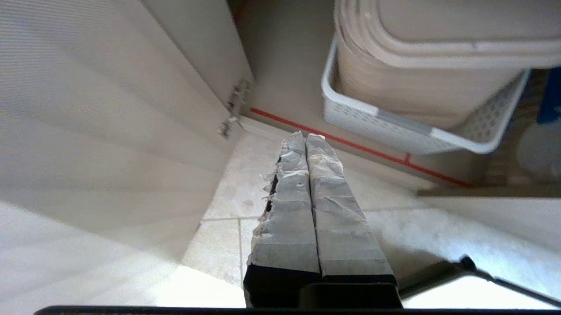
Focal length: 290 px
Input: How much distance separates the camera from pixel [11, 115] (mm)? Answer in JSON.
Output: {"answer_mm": 164}
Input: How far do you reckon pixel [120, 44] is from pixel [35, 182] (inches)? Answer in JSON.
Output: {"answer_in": 4.6}
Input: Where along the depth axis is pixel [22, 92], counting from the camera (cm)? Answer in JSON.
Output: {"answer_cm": 16.5}
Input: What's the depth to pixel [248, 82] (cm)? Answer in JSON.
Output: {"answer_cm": 55.2}
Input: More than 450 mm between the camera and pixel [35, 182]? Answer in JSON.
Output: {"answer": false}
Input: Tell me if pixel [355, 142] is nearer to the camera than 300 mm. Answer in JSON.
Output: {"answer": false}
